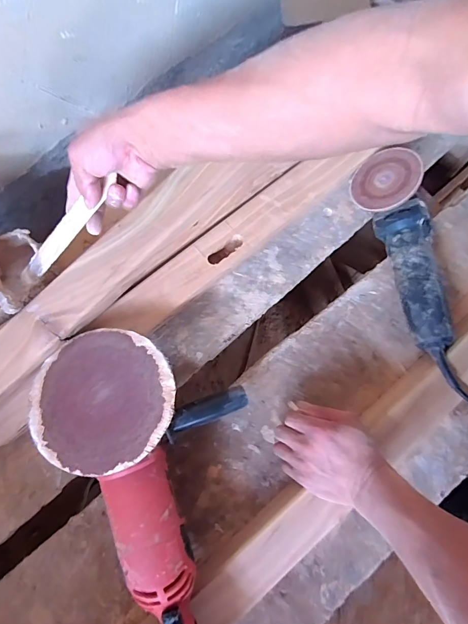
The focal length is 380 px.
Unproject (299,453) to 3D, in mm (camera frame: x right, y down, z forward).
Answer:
(75, 175, 466)

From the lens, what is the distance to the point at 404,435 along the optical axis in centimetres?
53.8

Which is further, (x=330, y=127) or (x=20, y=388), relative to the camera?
(x=20, y=388)

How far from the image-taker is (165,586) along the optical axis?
0.372 m

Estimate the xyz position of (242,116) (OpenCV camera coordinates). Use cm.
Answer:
(0.3, -16.0, 32.8)

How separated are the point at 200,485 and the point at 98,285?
0.993 ft

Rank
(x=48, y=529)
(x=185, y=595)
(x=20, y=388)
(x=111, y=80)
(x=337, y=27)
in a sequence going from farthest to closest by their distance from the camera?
(x=111, y=80), (x=48, y=529), (x=20, y=388), (x=185, y=595), (x=337, y=27)

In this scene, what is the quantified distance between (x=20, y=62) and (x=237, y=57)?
17.23 inches

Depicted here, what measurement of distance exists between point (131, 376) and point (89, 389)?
5.3 centimetres

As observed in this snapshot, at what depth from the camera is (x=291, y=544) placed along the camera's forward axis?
46.2 cm

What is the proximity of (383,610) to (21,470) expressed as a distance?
122.7cm

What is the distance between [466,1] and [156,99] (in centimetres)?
22.6

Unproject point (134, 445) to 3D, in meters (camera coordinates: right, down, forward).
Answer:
(-0.110, 0.147, 0.389)

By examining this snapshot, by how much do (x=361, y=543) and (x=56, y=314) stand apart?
50.5 cm

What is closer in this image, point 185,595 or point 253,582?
point 185,595

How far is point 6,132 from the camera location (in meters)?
0.477

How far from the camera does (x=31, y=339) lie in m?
0.415

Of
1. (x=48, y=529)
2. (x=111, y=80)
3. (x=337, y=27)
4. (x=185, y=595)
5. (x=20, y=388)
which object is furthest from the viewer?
(x=111, y=80)

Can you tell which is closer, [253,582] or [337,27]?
[337,27]

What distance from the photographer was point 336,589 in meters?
0.506

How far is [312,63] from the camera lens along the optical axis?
29.7 cm

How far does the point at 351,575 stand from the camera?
51.5cm

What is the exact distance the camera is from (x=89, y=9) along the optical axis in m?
0.439
